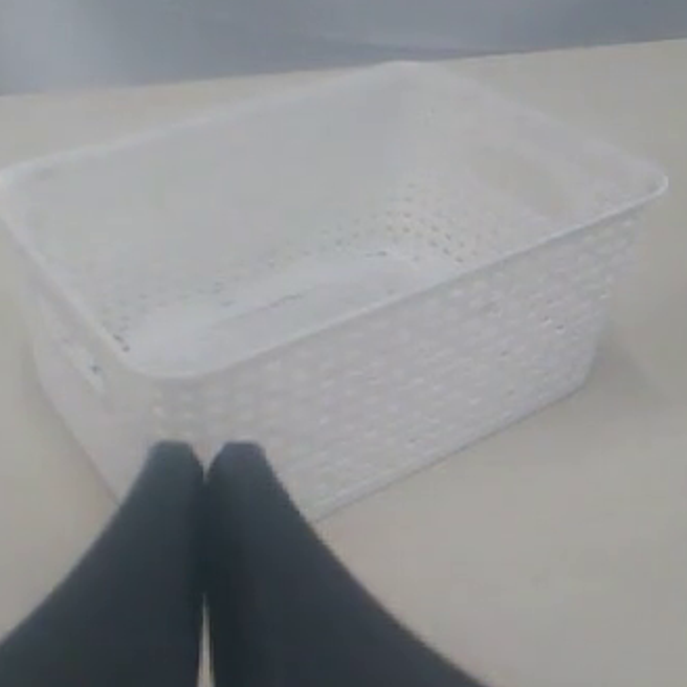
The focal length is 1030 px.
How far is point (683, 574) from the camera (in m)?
0.348
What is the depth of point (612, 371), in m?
0.436
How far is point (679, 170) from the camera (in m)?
0.593
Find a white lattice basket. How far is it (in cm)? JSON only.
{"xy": [331, 256], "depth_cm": 52.1}
